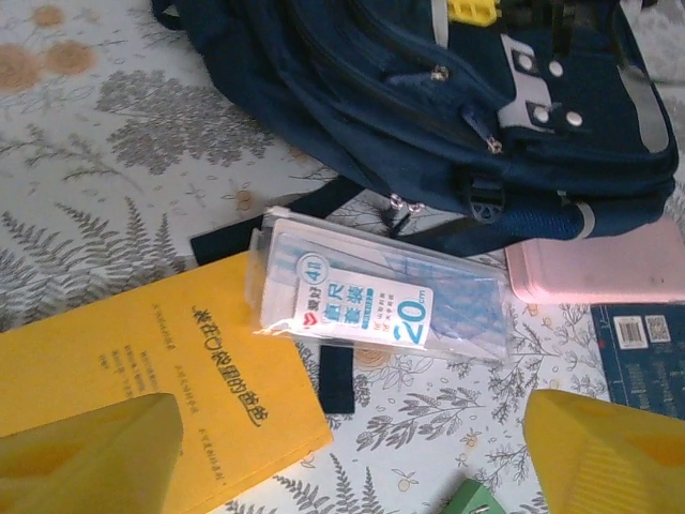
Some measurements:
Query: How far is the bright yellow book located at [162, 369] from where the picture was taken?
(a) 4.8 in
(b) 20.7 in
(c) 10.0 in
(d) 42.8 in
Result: c
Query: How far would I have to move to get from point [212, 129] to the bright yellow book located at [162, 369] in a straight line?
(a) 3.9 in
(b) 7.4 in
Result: b
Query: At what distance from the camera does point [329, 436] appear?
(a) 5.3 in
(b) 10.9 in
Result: b
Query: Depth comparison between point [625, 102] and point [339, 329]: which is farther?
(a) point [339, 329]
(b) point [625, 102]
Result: b
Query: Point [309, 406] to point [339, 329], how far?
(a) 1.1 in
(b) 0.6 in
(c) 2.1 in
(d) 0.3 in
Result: c
